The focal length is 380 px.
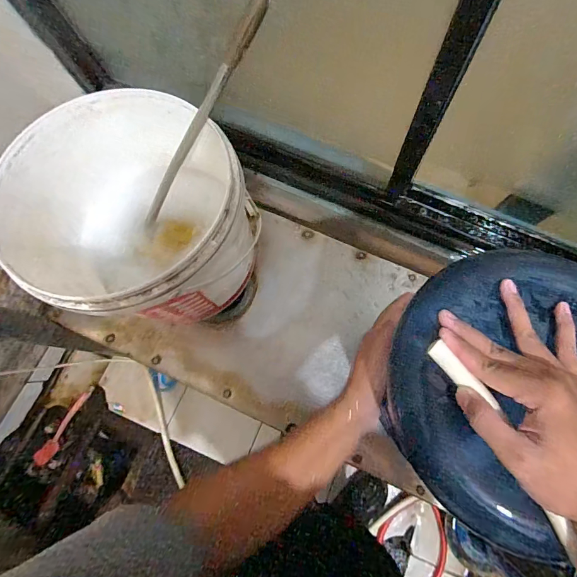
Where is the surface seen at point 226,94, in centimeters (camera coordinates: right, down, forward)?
(-10.9, -35.5, 66.1)

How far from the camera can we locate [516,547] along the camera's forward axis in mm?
344

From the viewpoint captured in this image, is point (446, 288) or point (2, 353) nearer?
point (446, 288)

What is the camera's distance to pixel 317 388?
737mm

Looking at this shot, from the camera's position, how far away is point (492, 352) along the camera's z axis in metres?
0.31

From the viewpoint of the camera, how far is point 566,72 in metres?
0.66

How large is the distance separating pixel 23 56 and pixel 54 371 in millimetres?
996

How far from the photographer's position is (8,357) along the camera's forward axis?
1.24 meters

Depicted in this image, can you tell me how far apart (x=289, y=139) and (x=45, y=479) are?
1.46 metres

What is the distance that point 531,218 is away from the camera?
0.79m

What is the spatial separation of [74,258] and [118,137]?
0.22m

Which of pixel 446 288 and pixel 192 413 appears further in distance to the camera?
pixel 192 413

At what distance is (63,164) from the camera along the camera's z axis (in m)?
0.59

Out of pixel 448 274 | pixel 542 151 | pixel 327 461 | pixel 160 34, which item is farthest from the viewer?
pixel 542 151

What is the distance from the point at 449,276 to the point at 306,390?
1.408 ft

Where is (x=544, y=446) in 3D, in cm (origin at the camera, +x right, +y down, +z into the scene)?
(18.2, 10.9, 26.8)

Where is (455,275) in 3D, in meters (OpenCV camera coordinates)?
(0.175, -0.015, 0.378)

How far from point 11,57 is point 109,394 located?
104.2cm

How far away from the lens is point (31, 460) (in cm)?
154.2

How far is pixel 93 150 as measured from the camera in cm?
61.1

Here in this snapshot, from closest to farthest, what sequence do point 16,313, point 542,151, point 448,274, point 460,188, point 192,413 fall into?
point 448,274, point 542,151, point 460,188, point 16,313, point 192,413

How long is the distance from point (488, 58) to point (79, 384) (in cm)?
171.4

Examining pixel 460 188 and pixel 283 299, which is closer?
pixel 283 299
